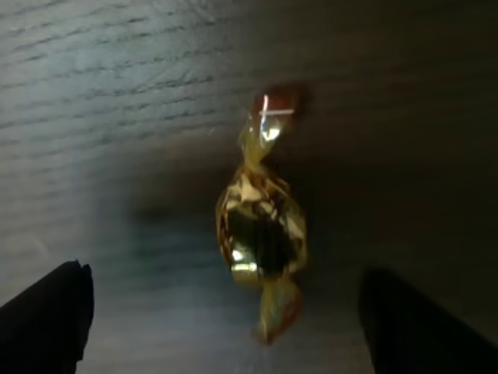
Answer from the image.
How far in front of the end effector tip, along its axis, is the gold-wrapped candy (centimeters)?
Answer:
0.6 cm.
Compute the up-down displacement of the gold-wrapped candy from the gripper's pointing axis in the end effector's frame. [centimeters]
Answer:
I'd say 0.8 cm up.
